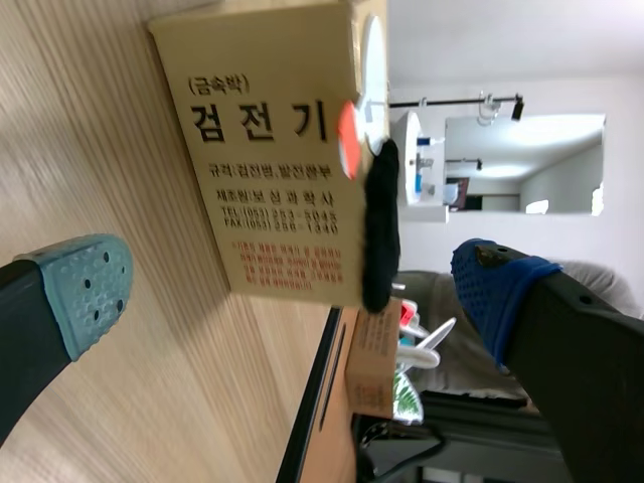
> Estimate the camera's range to pixel (420, 201). I need it in feet.
8.2
> Does pixel (256, 76) or pixel (44, 421) sit farther from the camera?
pixel (256, 76)
> Let me know the depth of pixel (426, 197). I need it in feet.
8.2
> Estimate, in the real 3D scene, the distance from pixel (426, 197) to pixel (256, 76). I need it in feet.
7.9
